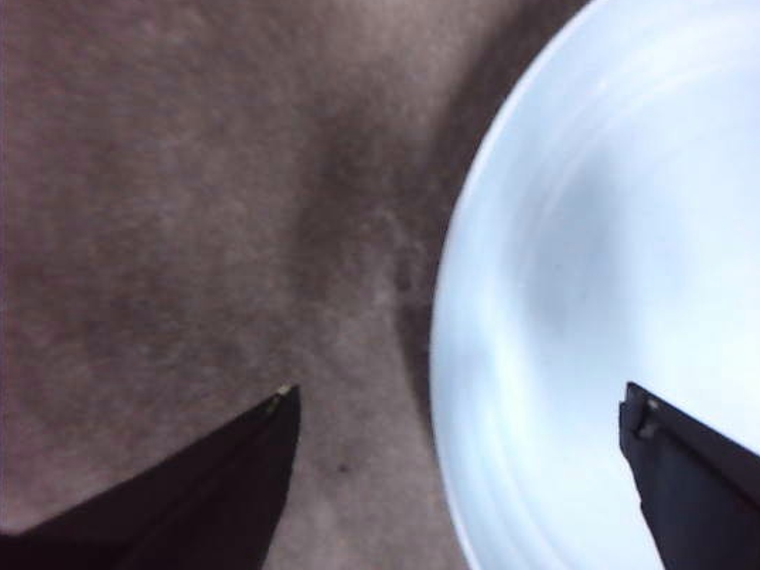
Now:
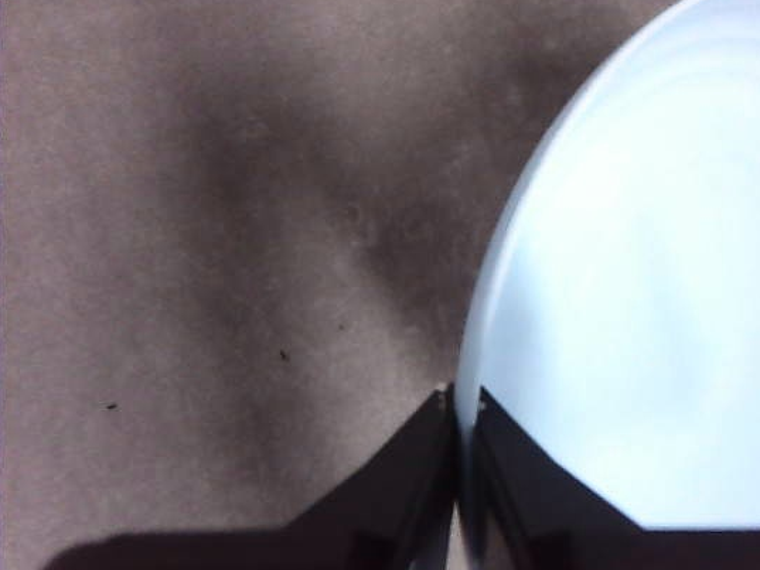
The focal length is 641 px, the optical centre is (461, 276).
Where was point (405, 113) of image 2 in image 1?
[497, 35]
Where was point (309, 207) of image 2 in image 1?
[292, 217]
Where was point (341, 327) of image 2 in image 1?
[343, 461]
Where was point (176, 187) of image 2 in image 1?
[4, 153]
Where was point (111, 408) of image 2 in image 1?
out of view
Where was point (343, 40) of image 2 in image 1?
out of view
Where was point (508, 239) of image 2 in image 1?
moved
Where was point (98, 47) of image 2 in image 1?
out of view
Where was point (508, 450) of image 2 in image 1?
on the gripper
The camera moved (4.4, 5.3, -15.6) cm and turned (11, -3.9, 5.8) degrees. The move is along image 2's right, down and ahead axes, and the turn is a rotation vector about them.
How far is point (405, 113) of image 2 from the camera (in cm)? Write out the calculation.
Same point in image 1: (497, 35)
Lens distortion: small
Corrected for the turn = (497, 35) rotated by (-11, 3.9, -5.8) degrees = (521, 162)
Parallax in x = 521 - 405 = 116 px
Pixels from centre = 521 - 461 = 60 px
Depth = (focal length * move right - pixels from centre * move ahead) / parallax = (641 * 4.4 - 60 * (-15.6)) / 116 = (2820.4 - (-936)) / 116 = 3756.4 / 116 = 32.4 cm
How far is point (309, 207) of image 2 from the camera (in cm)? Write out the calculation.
Same point in image 1: (292, 217)
Lens distortion: small
Corrected for the turn = (292, 217) rotated by (-11, 3.9, -5.8) degrees = (339, 355)
Parallax in y = 355 - 207 = 148 px
Pixels from centre = 355 - 276 = 79 px
Depth = (focal length * move down - pixels from centre * move ahead) / parallax = (641 * 5.3 - 79 * (-15.6)) / 148 = (3397.3 - (-1232.4)) / 148 = 4629.7 / 148 = 31.3 cm
